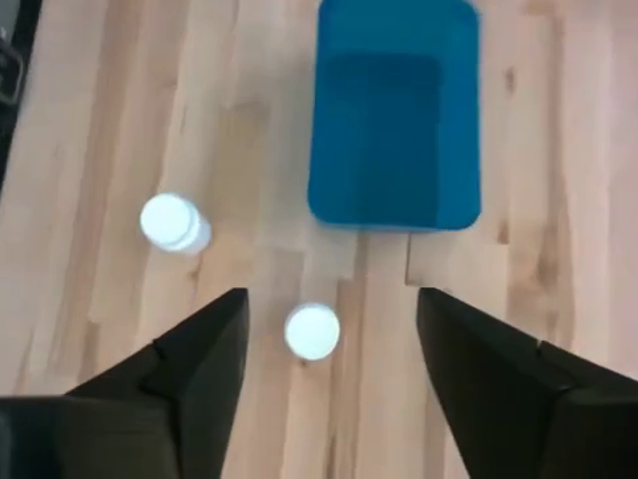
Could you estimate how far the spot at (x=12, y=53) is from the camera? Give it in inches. It's roughly 14.4 in from the lens.
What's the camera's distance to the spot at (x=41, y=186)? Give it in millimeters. 368 mm.
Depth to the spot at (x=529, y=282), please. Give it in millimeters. About 377 mm.
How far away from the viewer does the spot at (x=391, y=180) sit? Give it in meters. That's 0.376 m.
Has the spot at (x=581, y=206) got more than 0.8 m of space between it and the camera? No
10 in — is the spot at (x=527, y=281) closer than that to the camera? No
